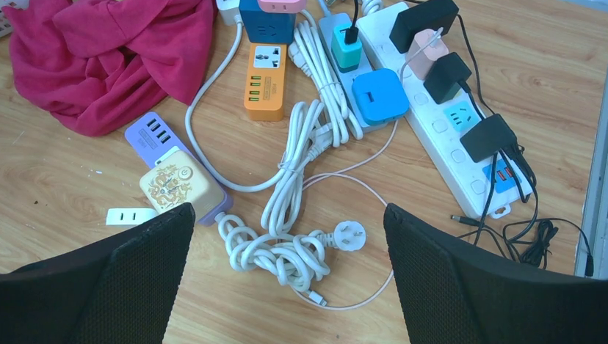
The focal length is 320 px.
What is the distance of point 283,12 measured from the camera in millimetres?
367

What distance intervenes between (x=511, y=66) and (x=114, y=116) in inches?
21.10

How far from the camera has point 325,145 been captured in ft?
1.276

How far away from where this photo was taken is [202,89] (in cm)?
43.1

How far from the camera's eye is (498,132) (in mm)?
330

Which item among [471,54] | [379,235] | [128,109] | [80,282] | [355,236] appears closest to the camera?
[80,282]

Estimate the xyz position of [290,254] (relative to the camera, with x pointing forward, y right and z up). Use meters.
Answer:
(0.330, -0.014, -0.086)

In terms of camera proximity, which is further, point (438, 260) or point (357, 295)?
point (357, 295)

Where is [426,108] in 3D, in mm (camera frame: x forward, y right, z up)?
(392, 153, 78)

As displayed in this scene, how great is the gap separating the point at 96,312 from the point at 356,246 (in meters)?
0.286

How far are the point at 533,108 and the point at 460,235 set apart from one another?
205 mm

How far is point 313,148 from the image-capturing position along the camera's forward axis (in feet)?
1.256

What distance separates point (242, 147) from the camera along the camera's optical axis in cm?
41.3

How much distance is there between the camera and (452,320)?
0.081 m

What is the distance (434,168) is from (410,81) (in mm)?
115

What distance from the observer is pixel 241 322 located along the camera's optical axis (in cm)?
35.3

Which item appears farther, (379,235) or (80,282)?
(379,235)
